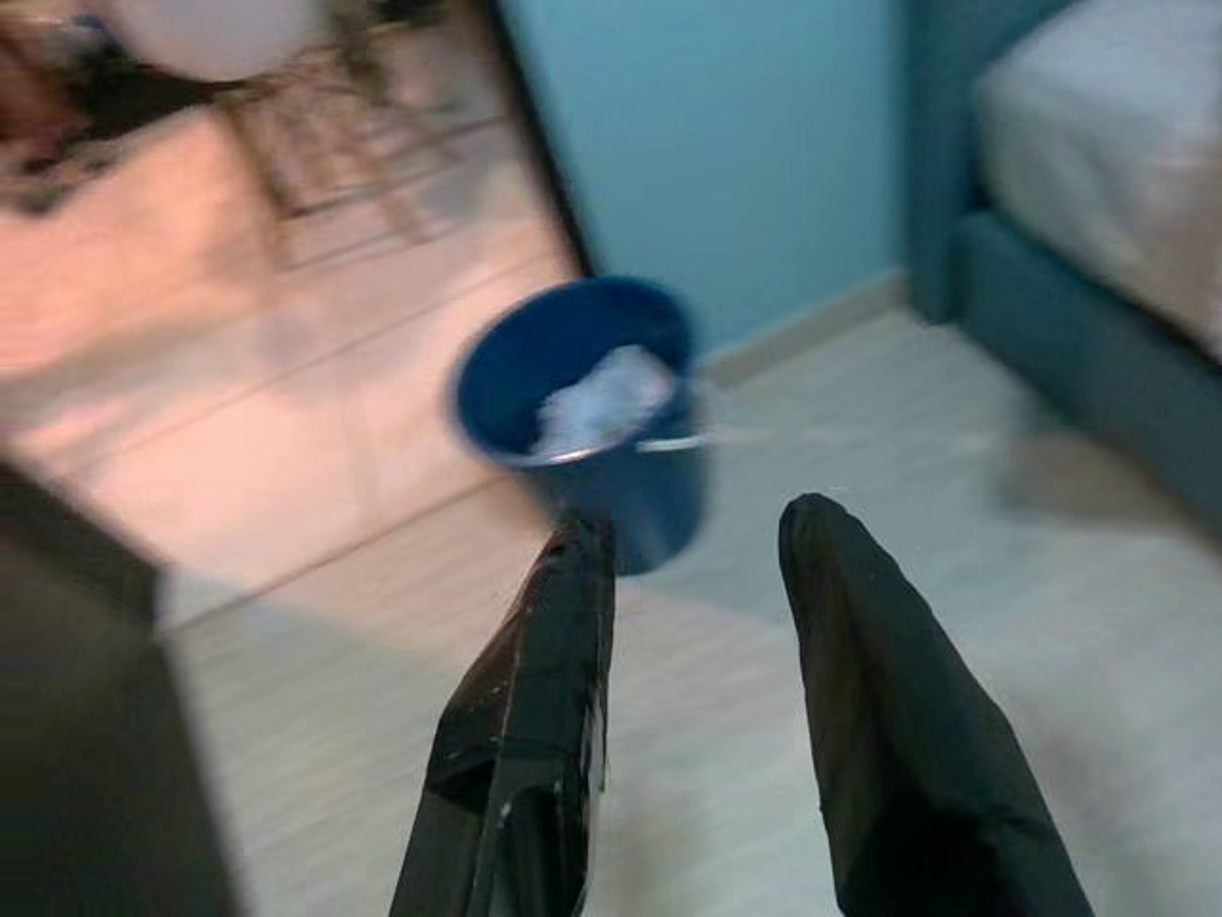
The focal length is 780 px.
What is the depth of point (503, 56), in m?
0.775
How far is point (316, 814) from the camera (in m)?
0.899
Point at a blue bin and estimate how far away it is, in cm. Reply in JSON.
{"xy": [638, 482], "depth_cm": 83.7}
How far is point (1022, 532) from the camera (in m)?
0.901
